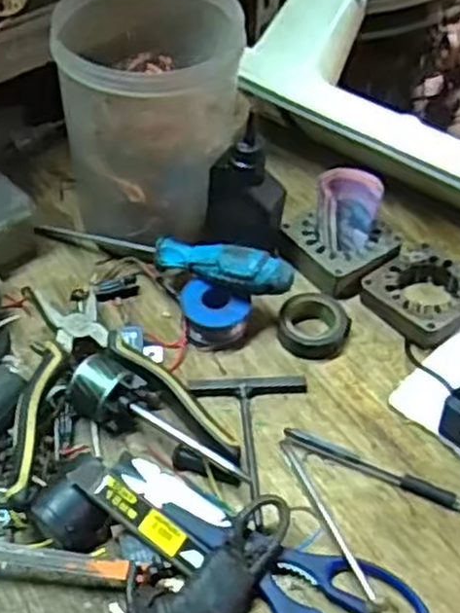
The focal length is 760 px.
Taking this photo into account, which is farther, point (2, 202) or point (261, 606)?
point (2, 202)

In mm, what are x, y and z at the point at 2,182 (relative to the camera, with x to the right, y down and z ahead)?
(-188, -101, 627)

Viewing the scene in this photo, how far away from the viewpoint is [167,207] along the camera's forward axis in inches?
24.57

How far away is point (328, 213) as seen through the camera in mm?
620

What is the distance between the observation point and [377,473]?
1.751 ft

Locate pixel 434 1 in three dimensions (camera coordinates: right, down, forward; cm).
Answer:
(23.7, -35.7, 98.7)

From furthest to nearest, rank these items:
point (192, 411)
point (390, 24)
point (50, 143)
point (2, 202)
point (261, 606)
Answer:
1. point (390, 24)
2. point (50, 143)
3. point (2, 202)
4. point (192, 411)
5. point (261, 606)

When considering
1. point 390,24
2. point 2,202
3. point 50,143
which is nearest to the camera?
point 2,202

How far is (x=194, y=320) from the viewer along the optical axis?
1.944 feet

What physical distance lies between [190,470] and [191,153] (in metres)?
0.24

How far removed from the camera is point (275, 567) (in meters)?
0.48

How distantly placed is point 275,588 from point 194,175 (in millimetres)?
318

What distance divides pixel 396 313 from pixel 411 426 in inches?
3.79

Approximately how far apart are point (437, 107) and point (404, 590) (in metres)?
0.71

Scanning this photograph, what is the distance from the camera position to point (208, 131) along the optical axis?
0.59 m

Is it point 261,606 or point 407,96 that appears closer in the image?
point 261,606

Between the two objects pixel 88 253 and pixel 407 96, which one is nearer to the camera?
pixel 88 253

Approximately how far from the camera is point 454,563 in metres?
0.50

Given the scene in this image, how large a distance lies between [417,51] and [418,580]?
2.342 feet

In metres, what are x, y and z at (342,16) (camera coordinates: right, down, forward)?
(0.095, -0.249, 0.714)

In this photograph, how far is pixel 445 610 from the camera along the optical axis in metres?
0.48

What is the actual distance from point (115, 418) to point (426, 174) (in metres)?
0.33

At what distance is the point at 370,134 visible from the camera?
0.68 metres
